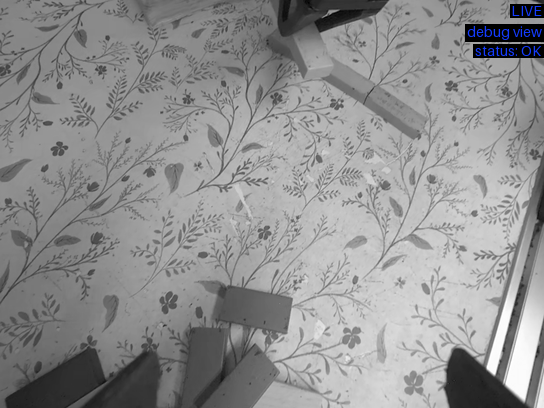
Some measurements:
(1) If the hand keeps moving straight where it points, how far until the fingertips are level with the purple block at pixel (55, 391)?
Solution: 77 millimeters
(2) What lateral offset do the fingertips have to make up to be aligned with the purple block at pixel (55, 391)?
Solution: left: 186 millimeters
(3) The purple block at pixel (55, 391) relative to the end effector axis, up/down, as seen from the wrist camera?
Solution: down: 138 millimeters
